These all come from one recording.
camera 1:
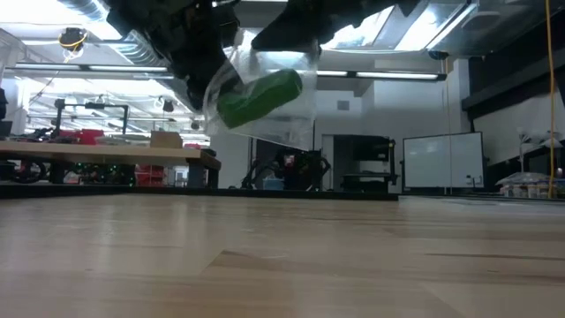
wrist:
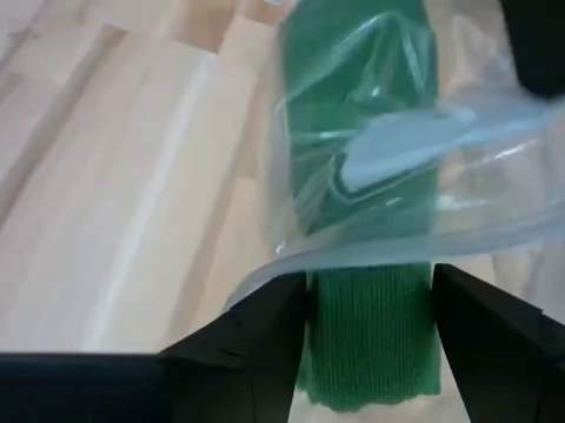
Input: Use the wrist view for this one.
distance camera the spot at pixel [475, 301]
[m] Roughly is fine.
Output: 0.07m
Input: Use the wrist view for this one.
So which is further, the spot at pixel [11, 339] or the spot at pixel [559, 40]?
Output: the spot at pixel [11, 339]
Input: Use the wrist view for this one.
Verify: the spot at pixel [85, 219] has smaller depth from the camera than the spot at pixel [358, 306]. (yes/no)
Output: no
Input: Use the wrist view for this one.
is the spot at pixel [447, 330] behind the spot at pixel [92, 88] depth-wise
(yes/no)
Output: no
